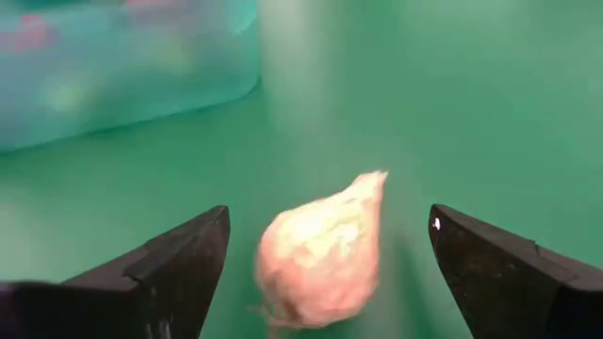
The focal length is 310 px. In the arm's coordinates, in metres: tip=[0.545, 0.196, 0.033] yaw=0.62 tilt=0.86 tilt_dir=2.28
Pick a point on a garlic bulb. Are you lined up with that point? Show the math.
Garlic bulb: at (317, 259)
Going straight down, the gripper lands at: (331, 222)
Gap right in the picture ≈ -0.005 m
Gap up in the picture ≈ -0.014 m
Picture right, in the arm's axes = (cos(yaw), sin(yaw)) = (cos(0.62), sin(0.62)) = (0.814, 0.581)
Picture up, in the arm's axes = (-sin(yaw), cos(yaw)) = (-0.581, 0.814)
Move = gap right × picture right + gap up × picture up = -0.005 × (0.814, 0.581) + (-0.014) × (-0.581, 0.814) = (0.004, -0.014) m
Target = tip + move = (0.545, 0.196) + (0.004, -0.014) = (0.549, 0.182) m
Distance to move = √(0.004² + (-0.014)²) = 0.015 m
Lined up (within 0.02 m)? 0.015 < 0.02, so yes
